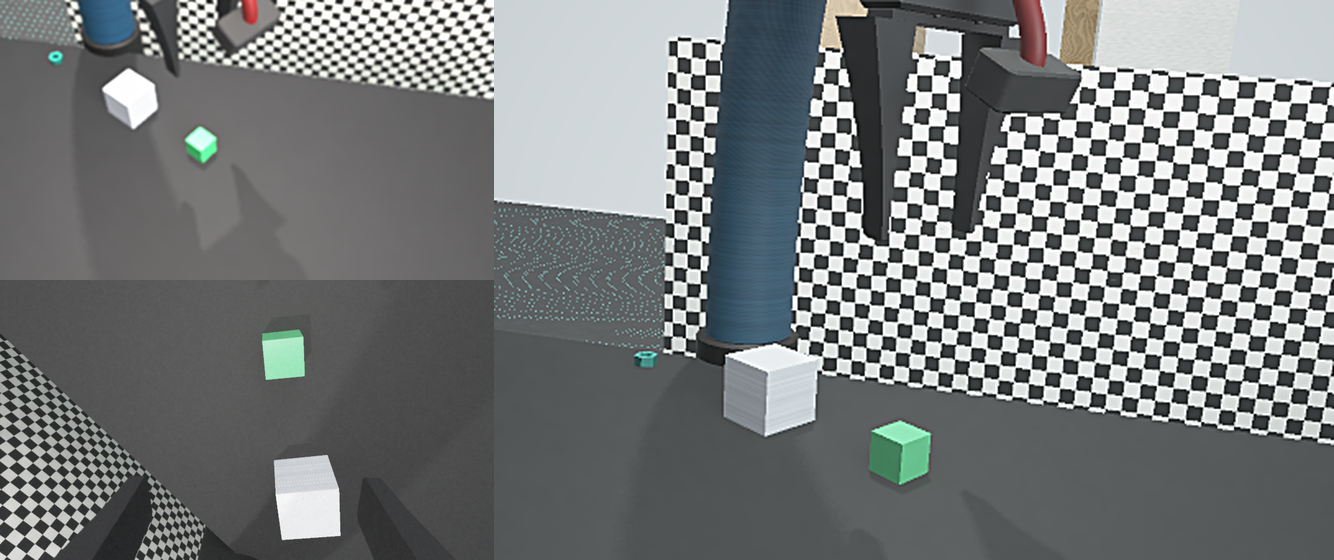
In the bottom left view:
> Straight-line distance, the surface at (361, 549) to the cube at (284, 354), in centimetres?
Approximately 22.3 cm.
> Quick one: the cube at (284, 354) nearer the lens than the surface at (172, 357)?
Yes
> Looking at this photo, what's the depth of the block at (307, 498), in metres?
Approximately 0.230 m.
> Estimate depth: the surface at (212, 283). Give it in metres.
Somewhere near 0.212 m.
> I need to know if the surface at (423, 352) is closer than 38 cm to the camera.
Yes
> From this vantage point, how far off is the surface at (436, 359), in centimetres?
I'd say 22.7 cm.
